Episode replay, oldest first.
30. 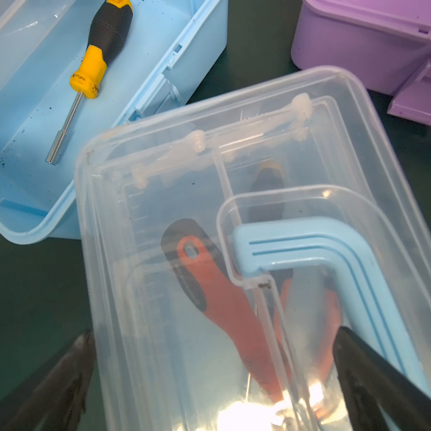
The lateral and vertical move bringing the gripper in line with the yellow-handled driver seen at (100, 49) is 0.118 m to the left and 0.114 m up.
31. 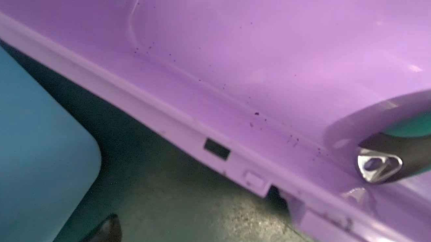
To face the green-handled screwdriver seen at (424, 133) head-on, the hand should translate 0.087 m to the right and 0.035 m up.
